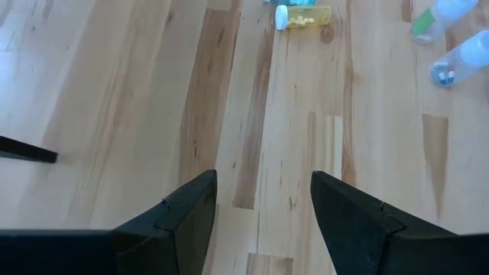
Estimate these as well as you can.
- lateral correction for the white-capped bottle at (462, 62): right
- tool-frame move to the yellow bottle at (294, 16): right: 48 millimeters, up: 94 millimeters and forward: 235 millimeters
- the cap at (474, 48) L/R: right
- fingertip plane to the cap at (474, 48): 165 millimeters
